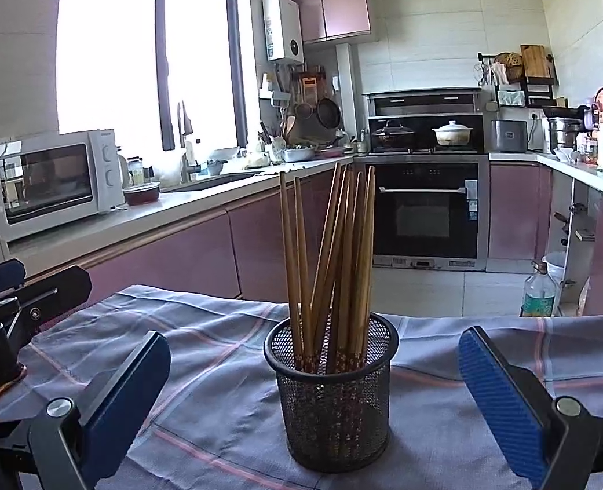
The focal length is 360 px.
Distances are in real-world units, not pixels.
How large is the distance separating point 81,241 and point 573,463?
83.3 centimetres

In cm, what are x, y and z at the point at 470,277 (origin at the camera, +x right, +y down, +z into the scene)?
(109.7, 21.9, 212.5)

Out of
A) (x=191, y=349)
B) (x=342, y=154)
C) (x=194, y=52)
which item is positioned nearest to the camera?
(x=191, y=349)

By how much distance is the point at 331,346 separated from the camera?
25.4 centimetres

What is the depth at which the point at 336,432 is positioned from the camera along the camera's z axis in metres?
0.209

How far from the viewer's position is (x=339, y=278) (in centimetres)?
26.6

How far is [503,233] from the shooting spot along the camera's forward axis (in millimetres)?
2039

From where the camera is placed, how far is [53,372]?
334 millimetres

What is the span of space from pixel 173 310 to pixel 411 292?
1.805 meters

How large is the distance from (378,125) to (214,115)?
48.84 inches

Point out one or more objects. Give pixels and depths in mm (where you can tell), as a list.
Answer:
- white microwave (58, 181): 782 mm
- black built-in oven (428, 211): 2237 mm
- black wire-mesh cylindrical cup (331, 393)

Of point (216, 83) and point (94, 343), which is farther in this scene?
point (216, 83)

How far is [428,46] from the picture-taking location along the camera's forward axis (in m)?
2.335

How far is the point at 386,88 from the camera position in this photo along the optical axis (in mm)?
2596

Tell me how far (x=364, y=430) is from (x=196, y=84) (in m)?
2.167

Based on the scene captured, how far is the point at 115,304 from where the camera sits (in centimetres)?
51.1

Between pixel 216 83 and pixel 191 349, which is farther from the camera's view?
pixel 216 83

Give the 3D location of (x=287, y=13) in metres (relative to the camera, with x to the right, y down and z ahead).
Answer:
(-0.120, -1.729, 2.250)
